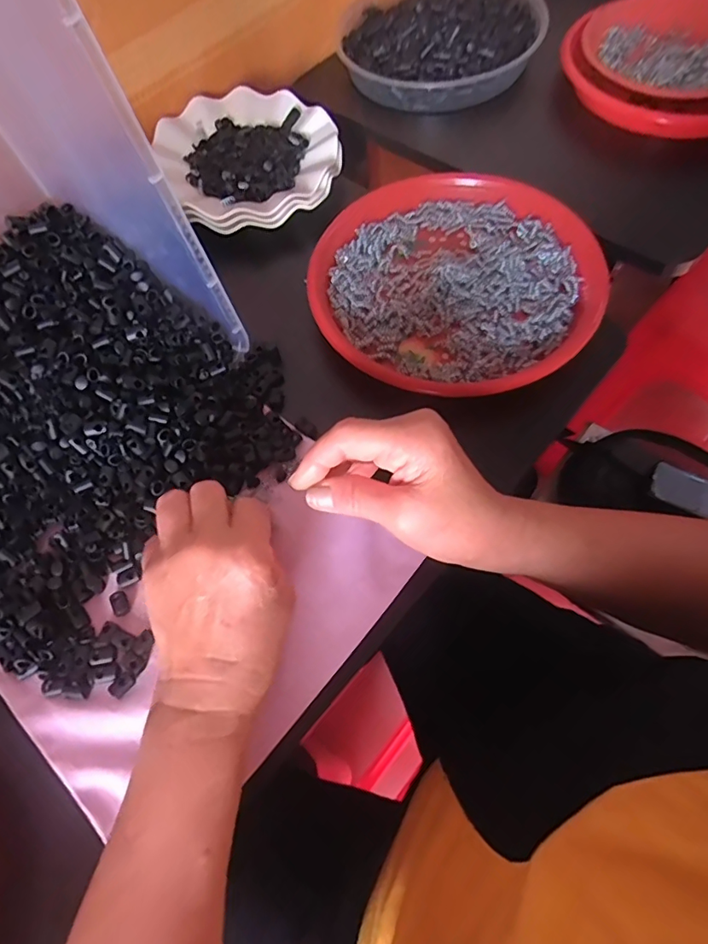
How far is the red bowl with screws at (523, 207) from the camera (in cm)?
42.8
